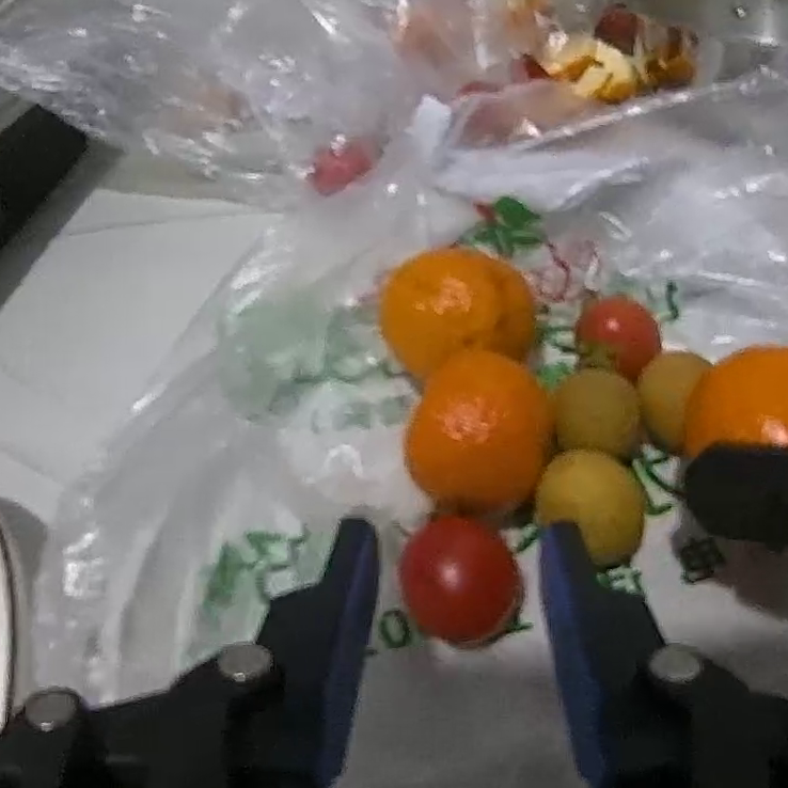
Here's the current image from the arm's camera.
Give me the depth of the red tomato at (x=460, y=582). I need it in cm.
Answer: 13 cm from the camera.
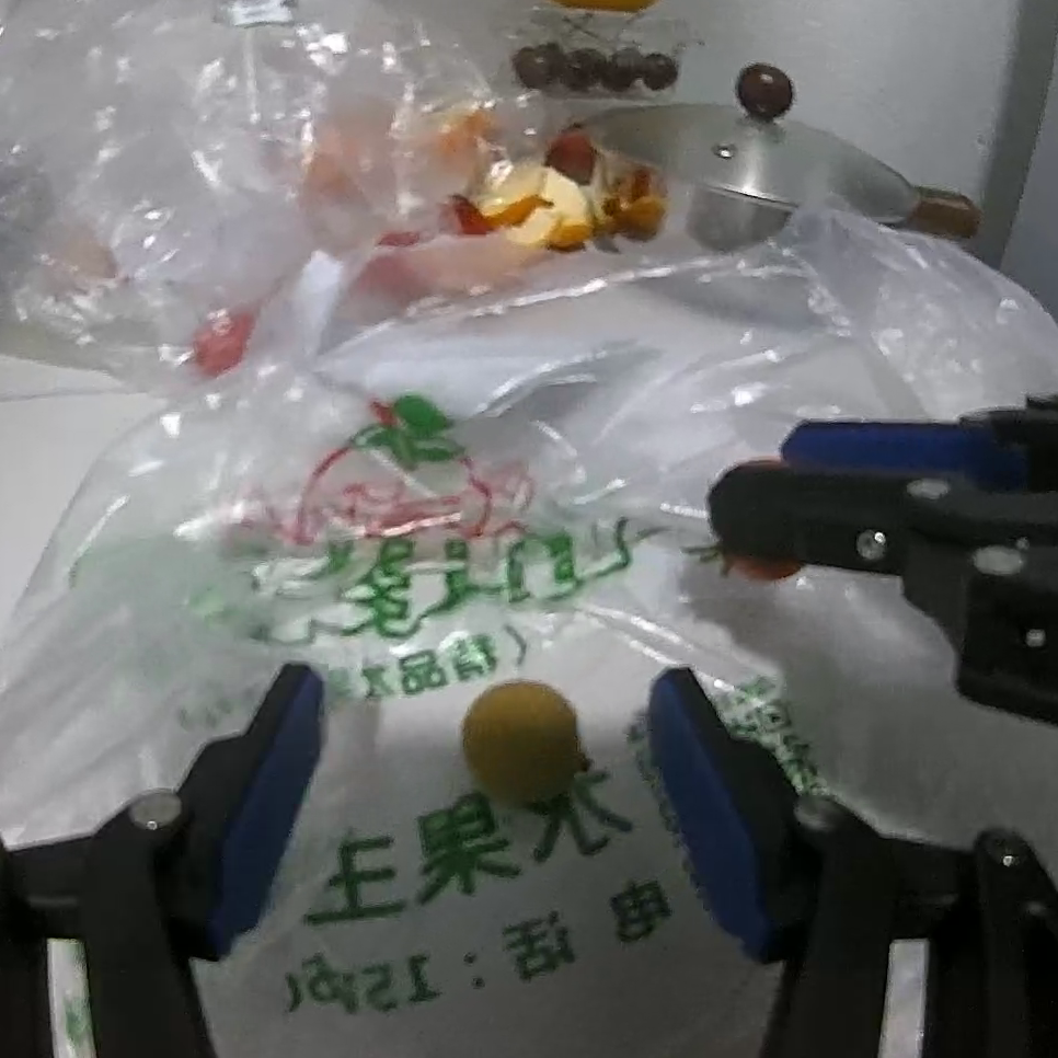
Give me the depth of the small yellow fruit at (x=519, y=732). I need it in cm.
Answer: 13 cm from the camera.
